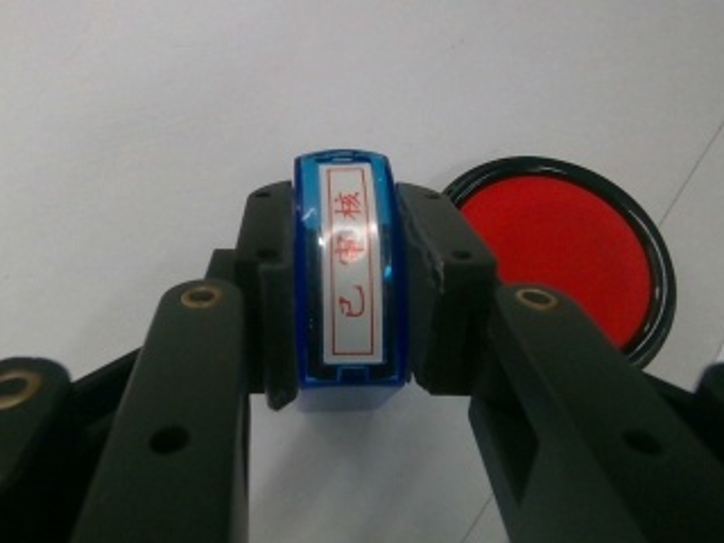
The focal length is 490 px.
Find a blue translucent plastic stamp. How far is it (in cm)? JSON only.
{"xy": [351, 288], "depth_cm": 10.0}
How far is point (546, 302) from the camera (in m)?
0.08
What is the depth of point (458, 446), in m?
0.13
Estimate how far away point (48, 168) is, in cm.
16.1
